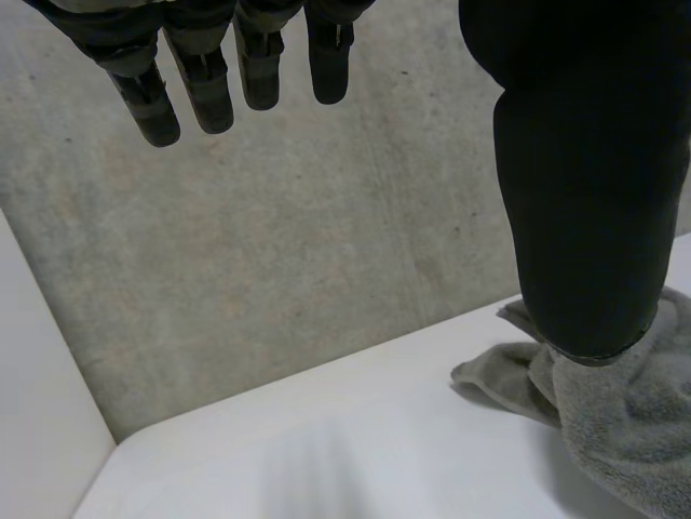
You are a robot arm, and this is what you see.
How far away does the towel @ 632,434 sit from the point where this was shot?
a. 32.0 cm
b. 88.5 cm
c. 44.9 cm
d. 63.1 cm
a.

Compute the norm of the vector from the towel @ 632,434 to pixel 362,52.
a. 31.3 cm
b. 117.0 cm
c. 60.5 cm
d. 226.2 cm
c.

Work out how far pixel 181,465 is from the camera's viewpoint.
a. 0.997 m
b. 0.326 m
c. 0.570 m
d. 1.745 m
c.

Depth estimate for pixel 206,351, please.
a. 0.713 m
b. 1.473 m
a.

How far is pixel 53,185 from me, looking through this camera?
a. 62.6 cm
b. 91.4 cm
a.

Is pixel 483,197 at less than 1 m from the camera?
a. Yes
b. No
a.

